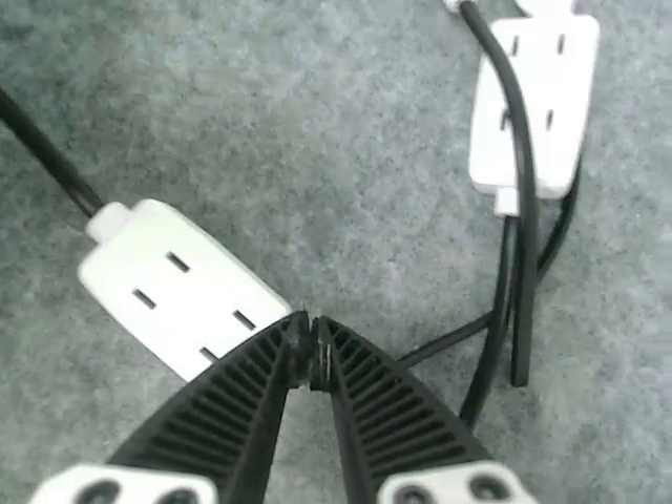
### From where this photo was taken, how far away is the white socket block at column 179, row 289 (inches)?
5.0 inches

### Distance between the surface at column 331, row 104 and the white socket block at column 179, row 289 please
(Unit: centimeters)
7.4 centimeters

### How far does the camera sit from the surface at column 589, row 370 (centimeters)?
15.6 centimeters

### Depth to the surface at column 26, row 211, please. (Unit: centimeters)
13.6 centimeters

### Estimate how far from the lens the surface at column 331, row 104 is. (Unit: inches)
6.0 inches

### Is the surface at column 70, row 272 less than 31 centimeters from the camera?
yes

